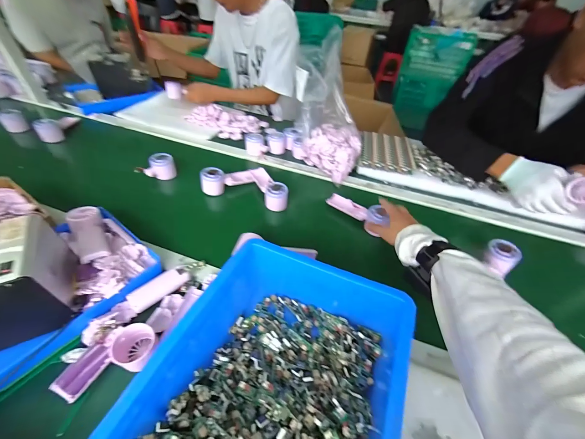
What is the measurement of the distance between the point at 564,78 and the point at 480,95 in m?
0.174

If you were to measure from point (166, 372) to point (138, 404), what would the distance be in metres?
0.038

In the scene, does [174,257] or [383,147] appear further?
[383,147]

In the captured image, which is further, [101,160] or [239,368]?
[101,160]

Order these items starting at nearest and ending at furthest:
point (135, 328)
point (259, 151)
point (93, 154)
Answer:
1. point (135, 328)
2. point (259, 151)
3. point (93, 154)

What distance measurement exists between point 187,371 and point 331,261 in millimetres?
579

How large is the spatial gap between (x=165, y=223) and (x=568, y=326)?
3.576ft

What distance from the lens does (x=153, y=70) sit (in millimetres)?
1038

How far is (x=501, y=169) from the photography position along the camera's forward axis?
0.618 meters

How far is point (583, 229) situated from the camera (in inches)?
25.12

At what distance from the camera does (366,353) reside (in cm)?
37.9

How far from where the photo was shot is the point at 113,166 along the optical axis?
3.334 ft

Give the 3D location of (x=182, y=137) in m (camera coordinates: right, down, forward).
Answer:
(-0.376, -0.280, 0.866)

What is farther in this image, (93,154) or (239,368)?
(93,154)

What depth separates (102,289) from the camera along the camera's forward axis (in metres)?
0.416

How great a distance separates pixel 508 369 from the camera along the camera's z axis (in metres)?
0.261

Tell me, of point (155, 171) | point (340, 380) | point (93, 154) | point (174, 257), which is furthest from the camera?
point (93, 154)

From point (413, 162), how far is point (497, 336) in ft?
1.941

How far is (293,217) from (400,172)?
0.370 metres

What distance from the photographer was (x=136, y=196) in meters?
1.117

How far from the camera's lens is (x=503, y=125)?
0.727 meters

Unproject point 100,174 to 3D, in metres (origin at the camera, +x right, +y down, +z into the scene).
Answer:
(-0.743, -0.175, 0.984)

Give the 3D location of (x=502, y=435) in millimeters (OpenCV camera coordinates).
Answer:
(207, 213, 251)
